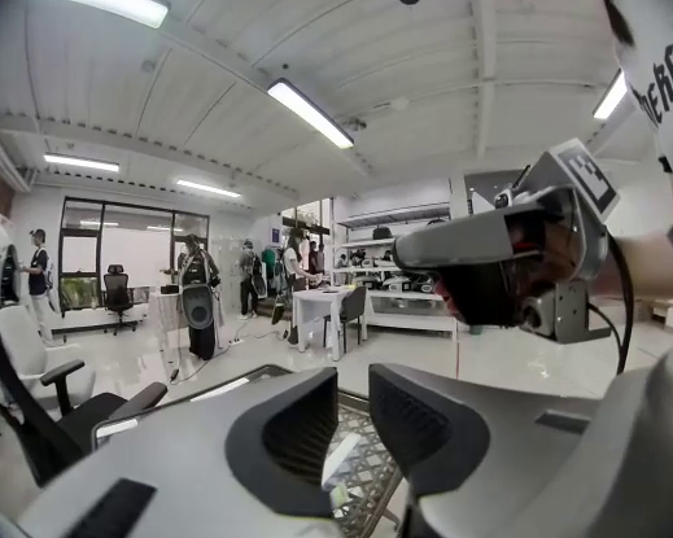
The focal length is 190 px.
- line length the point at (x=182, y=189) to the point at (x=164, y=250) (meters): 1.2
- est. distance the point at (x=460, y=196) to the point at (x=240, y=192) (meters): 3.6
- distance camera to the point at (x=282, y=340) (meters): 2.4
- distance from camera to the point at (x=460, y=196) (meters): 2.4
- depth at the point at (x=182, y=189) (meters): 2.9
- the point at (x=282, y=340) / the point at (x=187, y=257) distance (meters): 1.5
